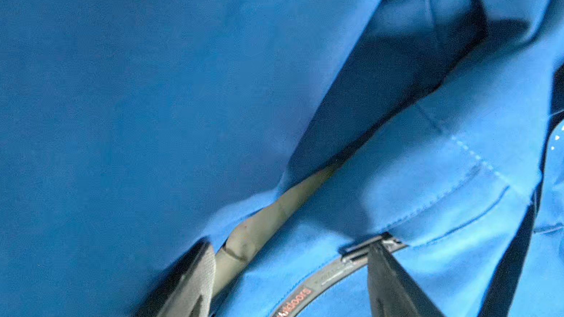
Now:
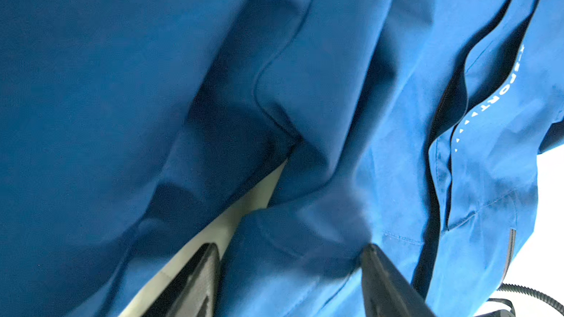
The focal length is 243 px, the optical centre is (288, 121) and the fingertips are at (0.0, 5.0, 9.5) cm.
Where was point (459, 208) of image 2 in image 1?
[548, 214]
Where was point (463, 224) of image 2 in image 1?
[551, 232]
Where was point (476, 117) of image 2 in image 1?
out of view
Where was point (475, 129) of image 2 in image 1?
out of view
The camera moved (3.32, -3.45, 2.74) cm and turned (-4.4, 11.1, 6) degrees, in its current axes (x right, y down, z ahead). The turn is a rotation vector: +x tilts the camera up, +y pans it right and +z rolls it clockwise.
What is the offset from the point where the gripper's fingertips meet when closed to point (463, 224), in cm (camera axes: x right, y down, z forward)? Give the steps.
In image 1: (551, 232)
Lens distortion: small
Corrected for the turn = (551, 232) rotated by (4.4, -11.1, -6) degrees = (468, 174)
Shift in y = 174 - 224 = -50 px
Pixels from centre = 174 - 121 = 53 px
Depth = (focal length * move down - pixels from centre * move ahead) / shift = (243 * (-3.45) - 53 * 2.74) / (-50) = (-838.35 - 145.22) / (-50) = -983.57 / (-50) = 19.7 cm
Right of the camera ~ 14.2 cm
Down from the camera ~ 7.9 cm
Offset = (right, down, depth) - fingertips = (14.2, 7.9, 19.7) - (0.0, 5.0, 9.5) = (14.2, 2.9, 10.2) cm
Is that point where the fingertips would close? no
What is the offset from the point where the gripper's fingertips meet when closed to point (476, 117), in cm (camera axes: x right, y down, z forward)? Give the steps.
In image 1: out of view, so can't triangulate
Depth ~ 16.6 cm
Right of the camera = (x - centre x) * depth / focal length = (476 - 288) * 16.6 / 243 = 12.8 cm
Down from the camera = (y - centre y) * depth / focal length = (117 - 121) * 16.6 / 243 = -0.3 cm
Offset = (right, down, depth) - fingertips = (12.8, -0.3, 16.6) - (0.0, 5.0, 9.5) = (12.8, -5.3, 7.1) cm
Is that point where the fingertips would close? no
